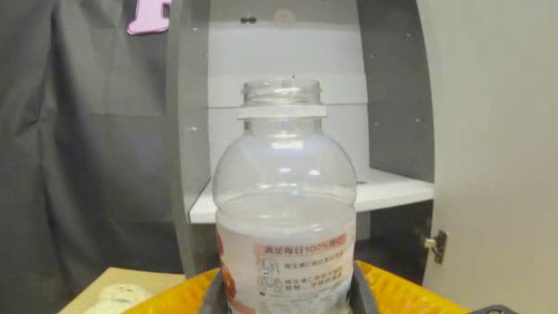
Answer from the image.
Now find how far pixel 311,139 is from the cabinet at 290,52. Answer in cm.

approx. 58.7 centimeters

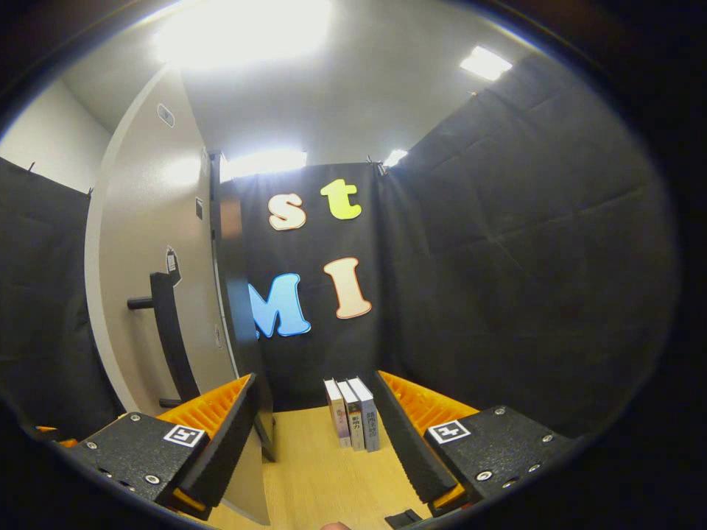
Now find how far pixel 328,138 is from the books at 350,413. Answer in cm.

approx. 259.5 centimeters

